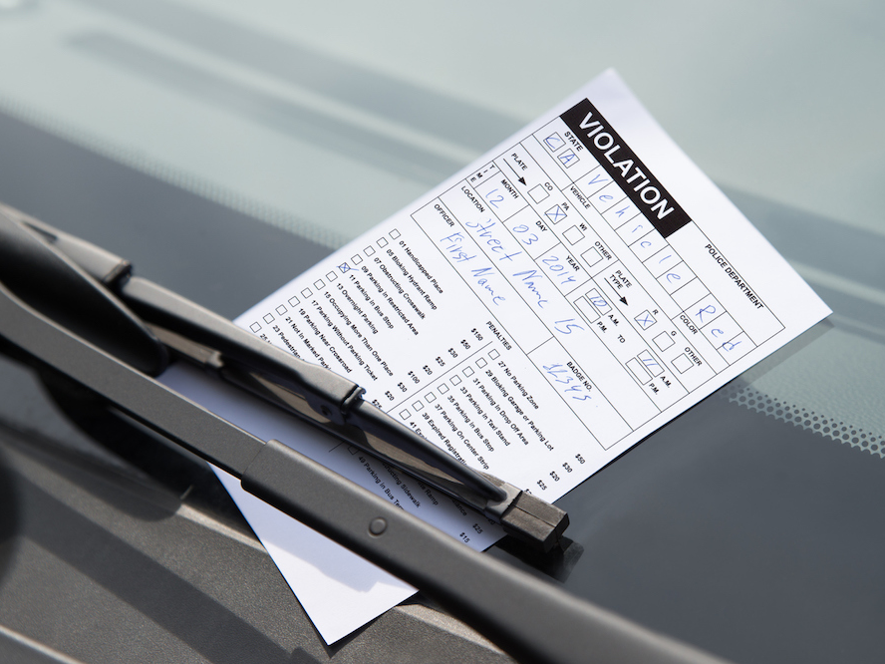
Edge to edge, the violation notice form spans 10 cm.
The violation notice form lies at roughly 30 cm from the camera.
